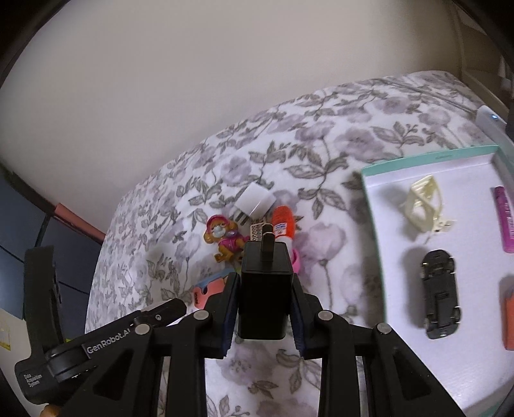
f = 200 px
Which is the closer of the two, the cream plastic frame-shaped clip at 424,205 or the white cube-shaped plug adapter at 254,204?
In this photo, of the cream plastic frame-shaped clip at 424,205 and the white cube-shaped plug adapter at 254,204, the one closer to the camera is the cream plastic frame-shaped clip.
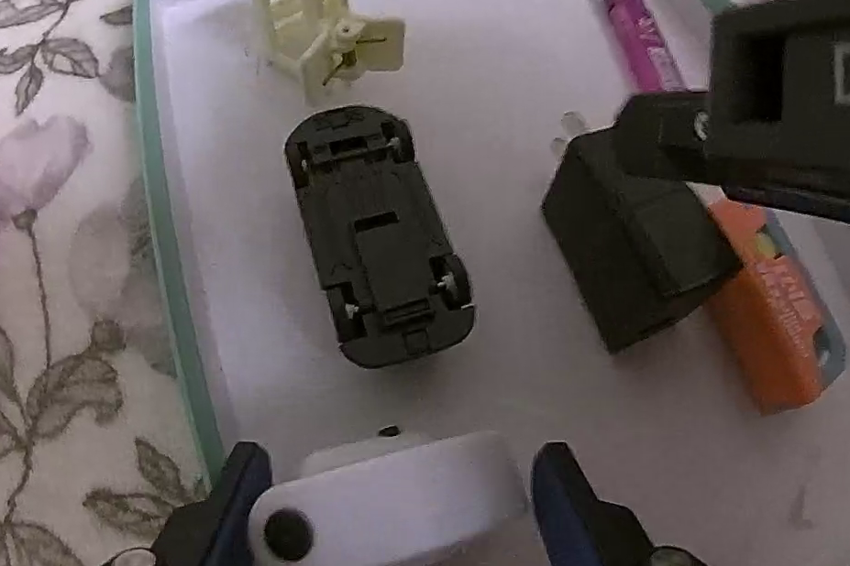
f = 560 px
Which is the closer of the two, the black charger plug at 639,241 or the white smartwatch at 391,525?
In this photo, of the black charger plug at 639,241 and the white smartwatch at 391,525, the one closer to the camera is the white smartwatch.
